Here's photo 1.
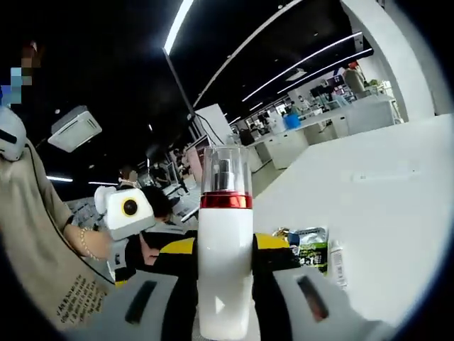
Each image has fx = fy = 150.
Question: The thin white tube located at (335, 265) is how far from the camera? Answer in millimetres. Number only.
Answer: 170

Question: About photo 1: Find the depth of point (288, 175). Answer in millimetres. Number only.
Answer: 747

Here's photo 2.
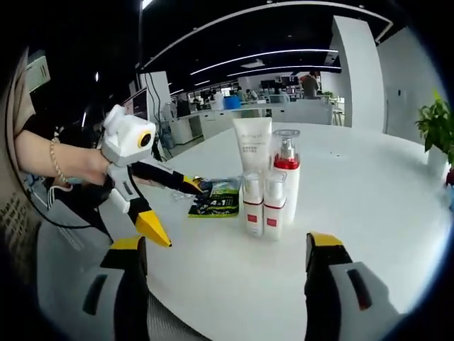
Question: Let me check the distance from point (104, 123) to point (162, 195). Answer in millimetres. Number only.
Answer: 304

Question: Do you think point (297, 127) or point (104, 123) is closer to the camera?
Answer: point (104, 123)

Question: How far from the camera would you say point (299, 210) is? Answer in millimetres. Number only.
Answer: 268

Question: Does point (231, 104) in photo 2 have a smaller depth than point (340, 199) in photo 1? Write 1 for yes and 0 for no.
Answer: 0

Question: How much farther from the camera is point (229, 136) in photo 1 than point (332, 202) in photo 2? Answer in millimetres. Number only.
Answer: 3764

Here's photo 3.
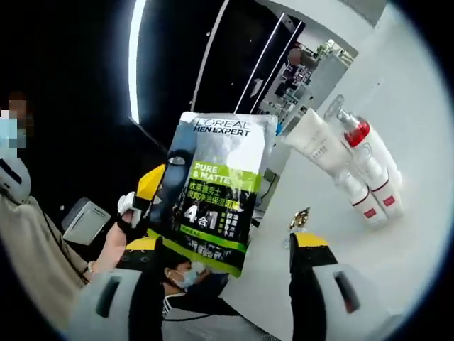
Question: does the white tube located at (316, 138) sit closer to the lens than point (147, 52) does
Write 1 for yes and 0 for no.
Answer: 1

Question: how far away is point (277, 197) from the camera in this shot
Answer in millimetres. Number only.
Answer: 668

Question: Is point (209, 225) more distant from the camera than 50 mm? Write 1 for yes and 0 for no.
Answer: 1

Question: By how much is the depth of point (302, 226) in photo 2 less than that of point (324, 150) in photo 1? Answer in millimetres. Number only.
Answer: 561

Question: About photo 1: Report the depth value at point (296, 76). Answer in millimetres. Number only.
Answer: 4134

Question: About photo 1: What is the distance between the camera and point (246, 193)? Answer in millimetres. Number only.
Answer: 101

